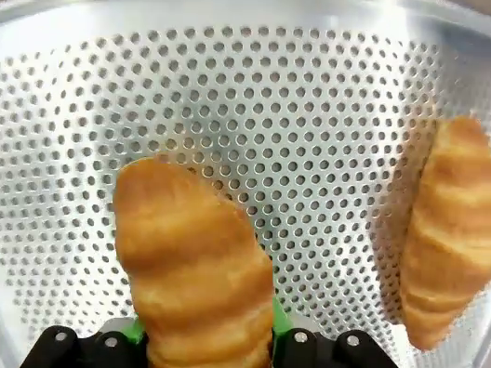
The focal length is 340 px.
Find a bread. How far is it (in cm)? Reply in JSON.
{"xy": [197, 267], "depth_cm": 9.7}
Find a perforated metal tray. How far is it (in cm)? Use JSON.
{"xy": [304, 86], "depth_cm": 14.6}
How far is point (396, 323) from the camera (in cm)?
19.8
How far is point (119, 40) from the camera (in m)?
0.135
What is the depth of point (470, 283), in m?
0.135
